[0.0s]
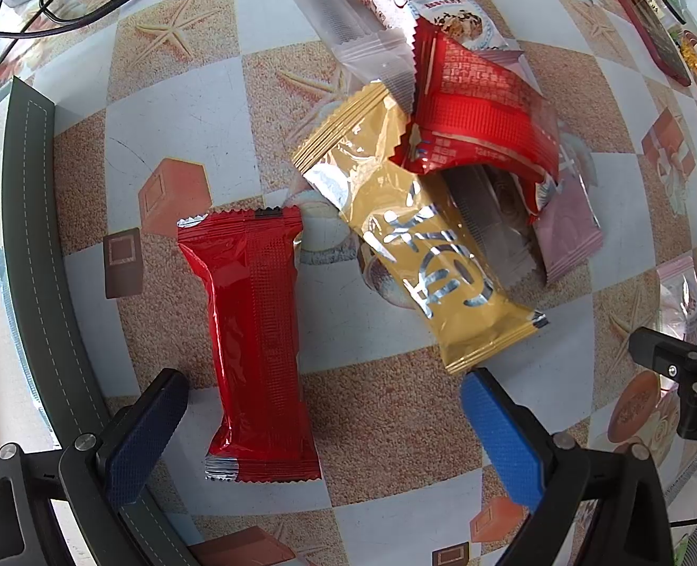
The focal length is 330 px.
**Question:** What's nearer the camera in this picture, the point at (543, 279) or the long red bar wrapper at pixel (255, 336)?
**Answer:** the long red bar wrapper at pixel (255, 336)

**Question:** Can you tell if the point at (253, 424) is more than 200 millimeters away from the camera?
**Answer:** nope

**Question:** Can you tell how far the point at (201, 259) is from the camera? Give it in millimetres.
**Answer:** 83 millimeters

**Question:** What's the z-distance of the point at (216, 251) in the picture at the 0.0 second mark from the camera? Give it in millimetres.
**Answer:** 84 millimeters

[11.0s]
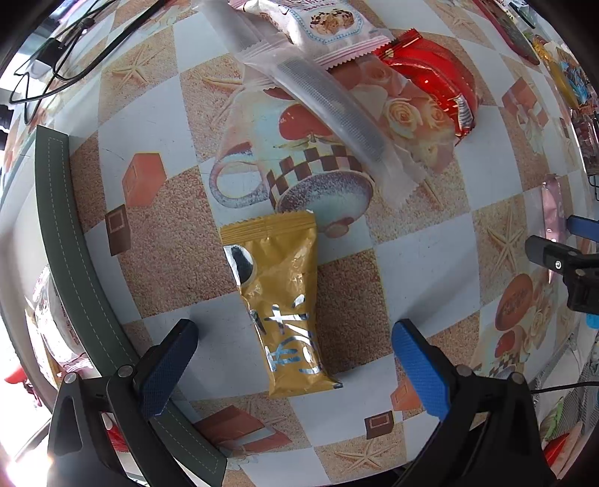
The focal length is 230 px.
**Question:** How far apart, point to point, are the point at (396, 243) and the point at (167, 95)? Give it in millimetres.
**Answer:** 140 millimeters

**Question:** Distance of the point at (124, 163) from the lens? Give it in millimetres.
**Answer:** 94 millimeters

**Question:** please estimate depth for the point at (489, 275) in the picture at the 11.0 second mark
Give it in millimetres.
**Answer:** 99 millimeters

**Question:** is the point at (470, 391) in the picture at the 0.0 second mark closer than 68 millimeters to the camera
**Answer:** nope

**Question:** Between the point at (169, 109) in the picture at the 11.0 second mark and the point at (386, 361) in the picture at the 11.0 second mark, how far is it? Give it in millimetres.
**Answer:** 179 millimeters

